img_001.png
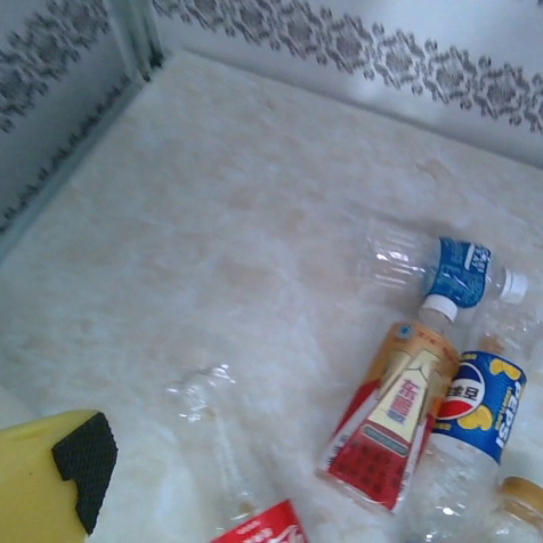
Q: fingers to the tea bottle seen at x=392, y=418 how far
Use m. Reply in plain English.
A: Straight-line range from the fingertips to the tea bottle seen at x=392, y=418: 0.251 metres.
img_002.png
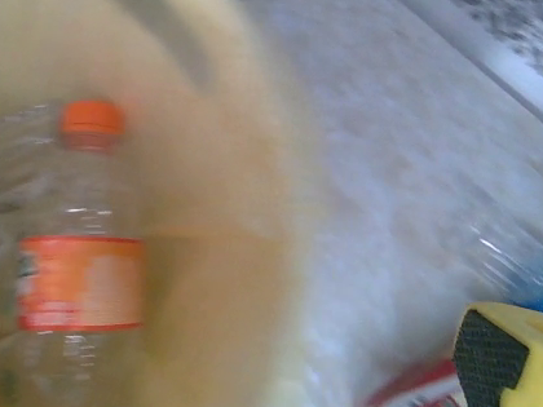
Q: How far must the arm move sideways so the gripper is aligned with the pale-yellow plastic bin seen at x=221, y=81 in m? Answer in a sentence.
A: To be in line with the pale-yellow plastic bin seen at x=221, y=81, the fingertips should slide 0.006 metres to the right.
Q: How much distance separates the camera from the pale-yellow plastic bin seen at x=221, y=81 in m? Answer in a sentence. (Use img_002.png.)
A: The pale-yellow plastic bin seen at x=221, y=81 is at a depth of 0.186 metres.
